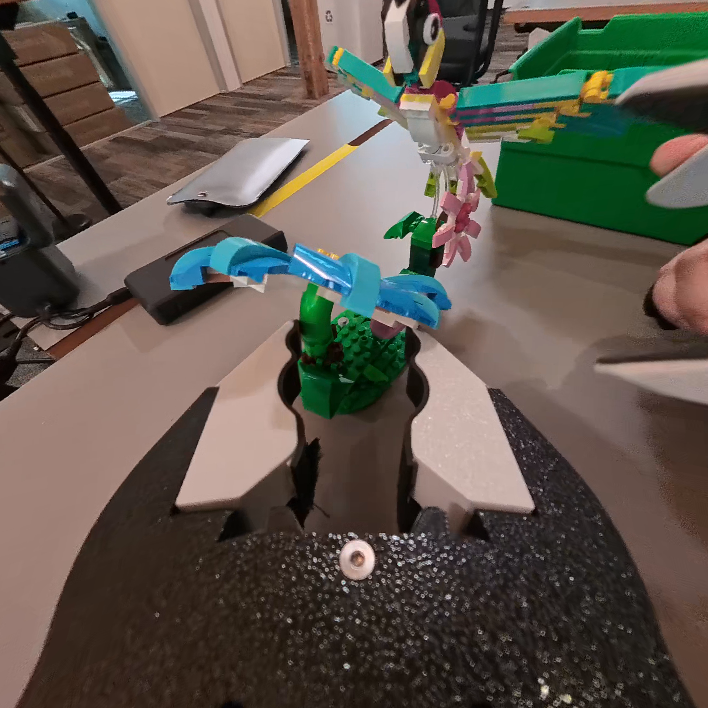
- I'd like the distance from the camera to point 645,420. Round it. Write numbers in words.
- Sixteen centimetres
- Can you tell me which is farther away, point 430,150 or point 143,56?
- Point 143,56
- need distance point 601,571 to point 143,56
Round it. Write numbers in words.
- Four hundred forty-six centimetres
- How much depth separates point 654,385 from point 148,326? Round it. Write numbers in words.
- Sixteen centimetres
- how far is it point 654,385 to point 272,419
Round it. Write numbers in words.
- Ten centimetres
